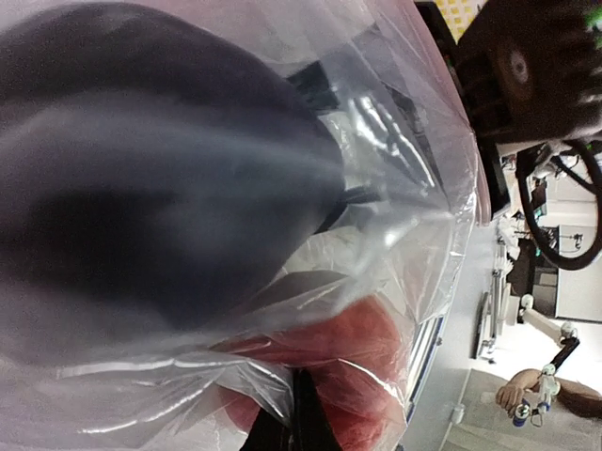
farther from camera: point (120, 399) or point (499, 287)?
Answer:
point (499, 287)
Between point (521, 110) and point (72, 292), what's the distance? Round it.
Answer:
15 cm
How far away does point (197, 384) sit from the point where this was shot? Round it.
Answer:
12 cm
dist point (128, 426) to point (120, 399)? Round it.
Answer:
2 cm
